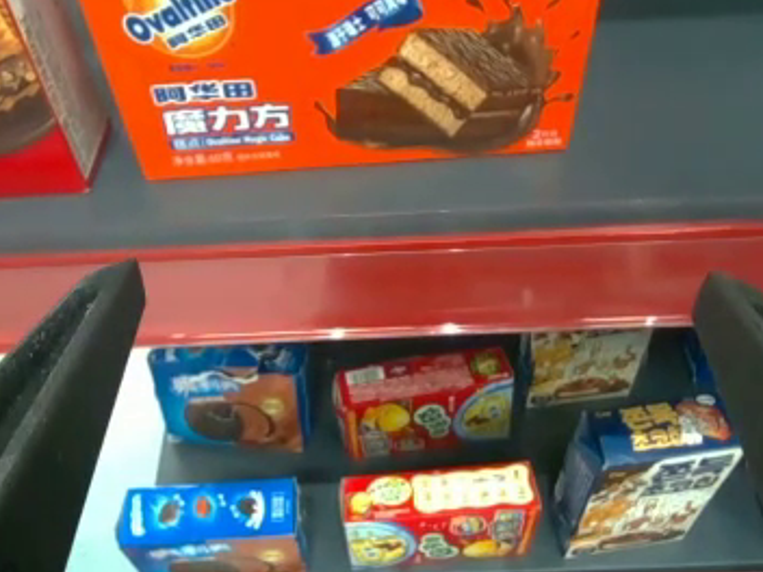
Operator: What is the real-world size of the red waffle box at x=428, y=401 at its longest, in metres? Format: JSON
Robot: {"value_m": 0.140}
